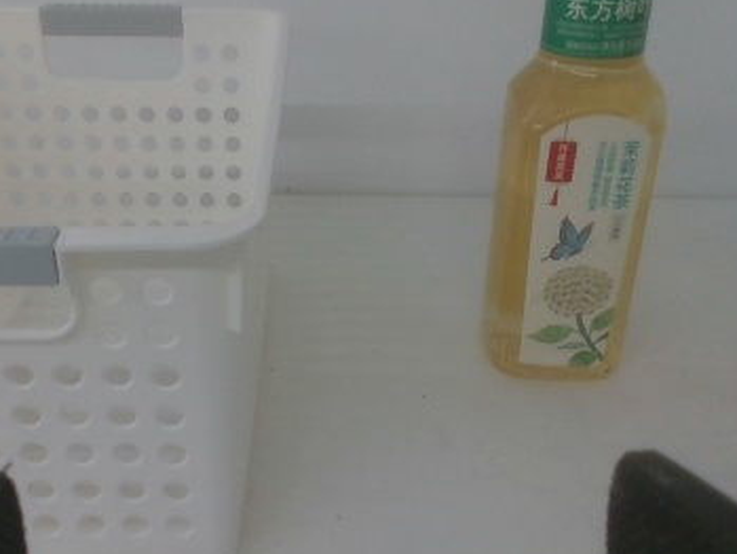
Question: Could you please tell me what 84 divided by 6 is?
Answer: It is 14

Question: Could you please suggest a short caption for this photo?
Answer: Bottled drink beside a white basket

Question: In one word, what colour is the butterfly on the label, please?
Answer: Blue

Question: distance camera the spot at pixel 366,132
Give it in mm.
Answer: 611 mm

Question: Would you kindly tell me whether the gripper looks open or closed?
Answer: It looks open

